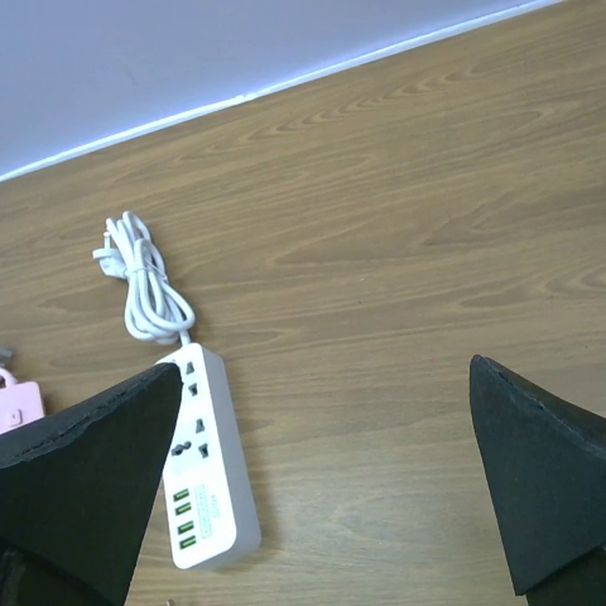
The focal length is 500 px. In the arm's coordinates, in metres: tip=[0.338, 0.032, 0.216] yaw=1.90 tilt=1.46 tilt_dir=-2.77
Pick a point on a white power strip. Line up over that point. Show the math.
White power strip: pixel (213, 520)
Spot straight below the gripper: (455, 499)
Offset right in the picture ≈ -0.149 m
Offset up in the picture ≈ -0.005 m
Picture right, in the arm's axes = (cos(yaw), sin(yaw)) = (cos(1.90), sin(1.90)) = (-0.323, 0.946)
Picture up, in the arm's axes = (-sin(yaw), cos(yaw)) = (-0.946, -0.323)
Move = offset right × picture right + offset up × picture up = -0.149 × (-0.323, 0.946) + (-0.005) × (-0.946, -0.323) = (0.053, -0.139) m
New position = tip + move = (0.338, 0.032) + (0.053, -0.139) = (0.391, -0.107) m
Length of the move = √(0.053² + (-0.139)²) = 0.149 m
Lined up before moving (within 0.02 m)? 0.149 ≥ 0.02, so no
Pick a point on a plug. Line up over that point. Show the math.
Plug: pixel (11, 407)
Spot straight below the gripper: (455, 499)
Offset right in the picture ≈ -0.366 m
Offset up in the picture ≈ 0.101 m
Picture right, in the arm's axes = (cos(yaw), sin(yaw)) = (cos(1.90), sin(1.90)) = (-0.323, 0.946)
Picture up, in the arm's axes = (-sin(yaw), cos(yaw)) = (-0.946, -0.323)
Move = offset right × picture right + offset up × picture up = -0.366 × (-0.323, 0.946) + 0.101 × (-0.946, -0.323) = (0.023, -0.379) m
New position = tip + move = (0.338, 0.032) + (0.023, -0.379) = (0.361, -0.347) m
Length of the move = √(0.023² + (-0.379)²) = 0.380 m
Lined up before moving (within 0.02 m)? 0.380 ≥ 0.02, so no
